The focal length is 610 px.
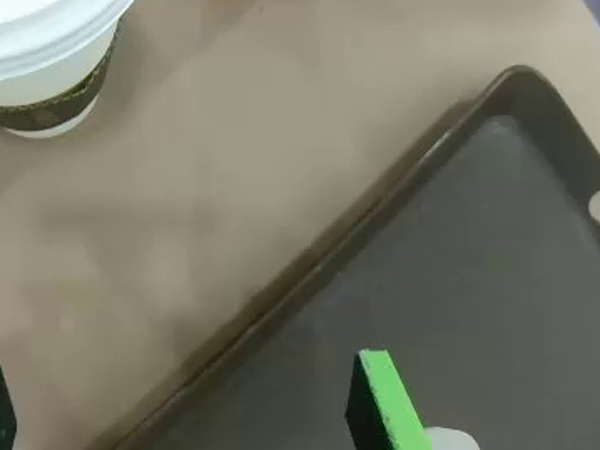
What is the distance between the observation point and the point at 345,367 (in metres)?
0.303

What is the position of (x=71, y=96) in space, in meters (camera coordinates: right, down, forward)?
(-0.078, -0.044, 0.195)

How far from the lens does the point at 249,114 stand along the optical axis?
0.297 m

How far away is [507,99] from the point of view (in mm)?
332

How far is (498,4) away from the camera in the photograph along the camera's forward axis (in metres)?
0.351

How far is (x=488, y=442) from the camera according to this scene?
1.078 ft

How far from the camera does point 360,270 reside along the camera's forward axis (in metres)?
0.308

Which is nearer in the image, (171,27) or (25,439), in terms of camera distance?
(25,439)

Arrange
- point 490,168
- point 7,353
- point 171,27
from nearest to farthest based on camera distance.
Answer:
1. point 7,353
2. point 171,27
3. point 490,168

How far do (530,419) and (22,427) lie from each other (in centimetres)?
28.3

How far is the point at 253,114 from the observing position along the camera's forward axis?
0.978ft

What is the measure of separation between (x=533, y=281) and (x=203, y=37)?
0.234 metres

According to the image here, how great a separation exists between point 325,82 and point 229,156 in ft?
0.214

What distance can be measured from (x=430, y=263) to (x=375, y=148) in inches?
2.69

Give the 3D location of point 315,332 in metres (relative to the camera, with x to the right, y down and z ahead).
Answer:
(0.008, 0.053, 0.299)

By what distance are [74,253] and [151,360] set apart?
0.062 metres

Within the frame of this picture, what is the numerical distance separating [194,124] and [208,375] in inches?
4.70

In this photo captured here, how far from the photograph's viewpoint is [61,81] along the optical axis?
0.171m

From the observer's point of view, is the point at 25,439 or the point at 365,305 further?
the point at 365,305

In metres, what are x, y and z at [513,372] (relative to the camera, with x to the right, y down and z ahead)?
(0.126, 0.087, 0.336)

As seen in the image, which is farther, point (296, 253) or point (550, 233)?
point (550, 233)

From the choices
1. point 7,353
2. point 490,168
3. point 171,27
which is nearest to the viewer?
point 7,353

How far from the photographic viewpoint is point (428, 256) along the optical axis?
0.321 metres
